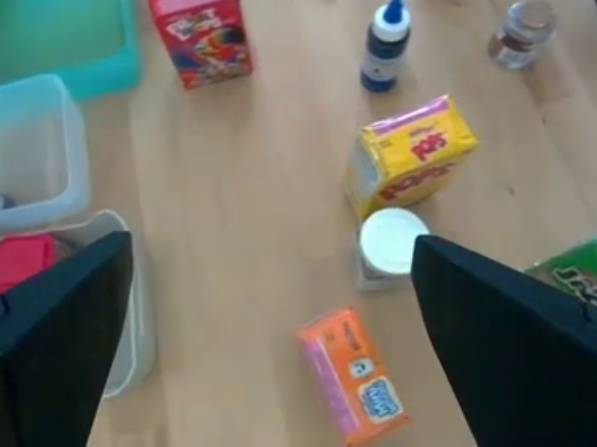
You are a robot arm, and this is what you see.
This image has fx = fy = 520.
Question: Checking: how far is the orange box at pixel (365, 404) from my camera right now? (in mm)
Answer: 294

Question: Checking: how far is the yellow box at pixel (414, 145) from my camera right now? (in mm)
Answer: 341

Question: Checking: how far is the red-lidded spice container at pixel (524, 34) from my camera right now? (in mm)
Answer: 440

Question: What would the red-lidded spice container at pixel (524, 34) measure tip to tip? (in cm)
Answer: 6.2

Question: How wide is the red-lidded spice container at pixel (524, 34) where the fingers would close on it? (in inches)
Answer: 1.4

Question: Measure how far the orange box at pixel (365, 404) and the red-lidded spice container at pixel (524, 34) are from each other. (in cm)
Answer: 34.0

